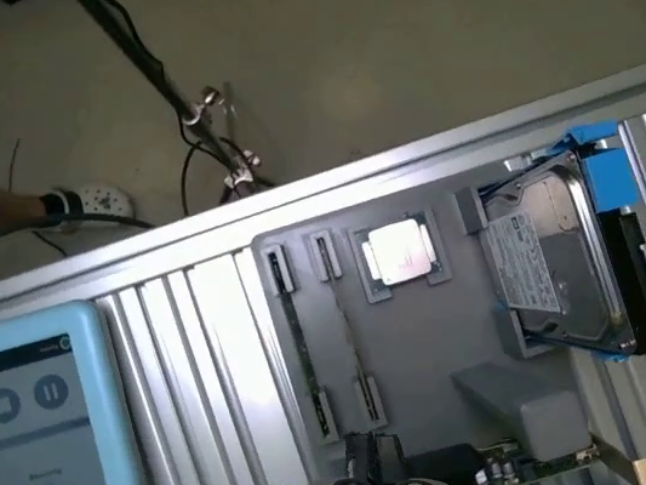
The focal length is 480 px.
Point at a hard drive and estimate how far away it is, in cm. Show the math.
Location: (549, 249)
Edge pixels: (537, 165), (598, 349)
Size in the image = √((598 − 537)² + (349 − 165)²) = 194 px
True size ≈ 10.1 cm
Distance from the camera = focal length × true size ÷ size in the image = 480 × 10.1 ÷ 194 = 25.0 cm
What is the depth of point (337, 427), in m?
0.354
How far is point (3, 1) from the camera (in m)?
1.269
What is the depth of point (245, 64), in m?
1.249
